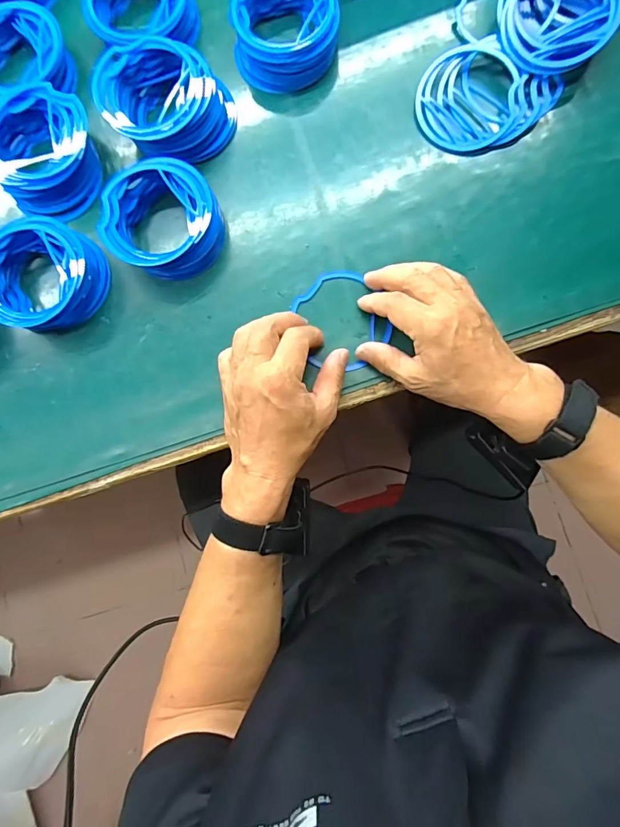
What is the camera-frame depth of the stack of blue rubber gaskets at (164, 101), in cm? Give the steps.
Edge pixels: (93, 101), (234, 101)
Real size across the line of sight ≈ 13.1 cm
Apparent size = 234 - 93 = 141 px
Focal length ≈ 420 px
Distance = focal length × real size / apparent size = 420 × 13.1 / 141 = 39.0 cm
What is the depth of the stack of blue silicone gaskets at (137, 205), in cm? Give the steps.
Edge pixels: (97, 227), (227, 228)
Real size across the line of sight ≈ 11.8 cm
Apparent size = √((227 - 97)² + (228 - 227)²) = 130 px
Distance = focal length × real size / apparent size = 420 × 11.8 / 130 = 38.1 cm
